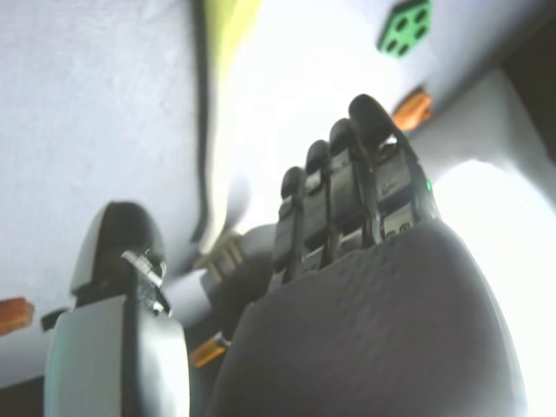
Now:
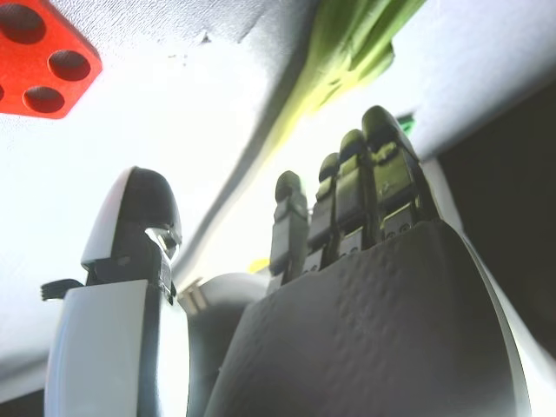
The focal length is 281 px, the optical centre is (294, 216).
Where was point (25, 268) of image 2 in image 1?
[42, 221]
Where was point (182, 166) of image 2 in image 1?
[128, 96]
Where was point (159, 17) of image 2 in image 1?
out of view
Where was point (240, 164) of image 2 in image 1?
[198, 90]
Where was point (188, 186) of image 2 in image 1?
[153, 123]
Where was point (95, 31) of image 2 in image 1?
out of view
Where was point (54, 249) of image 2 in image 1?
[56, 201]
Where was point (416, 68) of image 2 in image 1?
out of view
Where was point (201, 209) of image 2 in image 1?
[187, 153]
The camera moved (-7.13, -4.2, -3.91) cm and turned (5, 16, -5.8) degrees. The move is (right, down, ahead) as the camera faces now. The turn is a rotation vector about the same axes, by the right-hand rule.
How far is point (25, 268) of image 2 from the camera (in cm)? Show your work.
Match in image 1: (42, 221)
Lens distortion: small
Without the rotation = (42, 221) rotated by (-5, -16, 5.8) degrees = (-154, 212)
Parallax in x = -154 − 25 = -179 px
Pixels from centre = -154 − 294 = -448 px
Depth = (focal length × move right − pixels from centre × move ahead) / parallax = (281 × (-7.13) − (-448) × (-3.91)) / (-179) = (-2003.53 − 1751.68) / (-179) = -3755.21 / (-179) = 21.0 cm
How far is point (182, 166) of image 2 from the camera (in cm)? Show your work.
Match in image 1: (128, 96)
Lens distortion: small
Without the rotation = (128, 96) rotated by (-5, -16, 5.8) degrees = (24, 76)
Parallax in x = 24 − 182 = -158 px
Pixels from centre = 24 − 294 = -270 px
Depth = (focal length × move right − pixels from centre × move ahead) / parallax = (281 × (-7.13) − (-270) × (-3.91)) / (-158) = (-2003.53 − 1055.7) / (-158) = -3059.23 / (-158) = 19.4 cm
